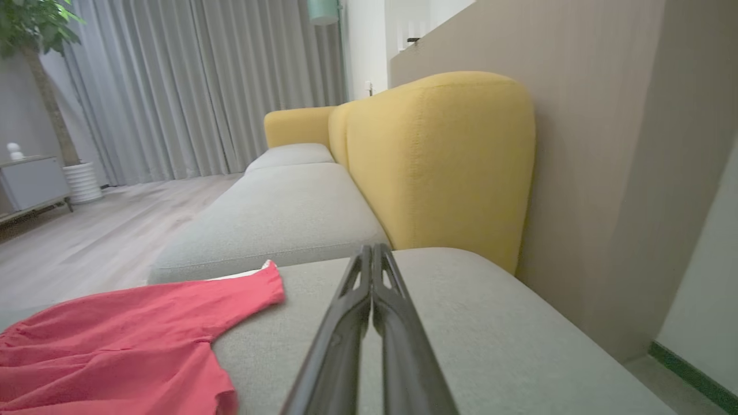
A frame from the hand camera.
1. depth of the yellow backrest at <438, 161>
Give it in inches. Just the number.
22.8
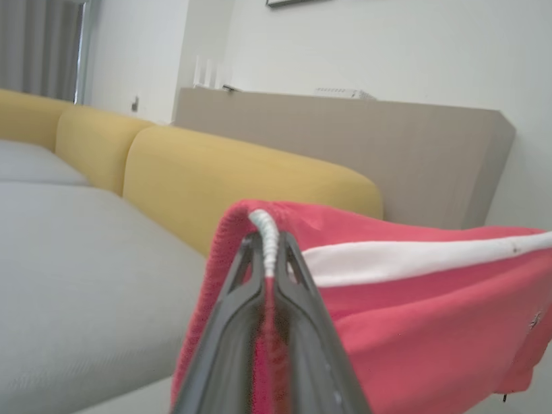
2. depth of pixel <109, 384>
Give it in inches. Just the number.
18.9
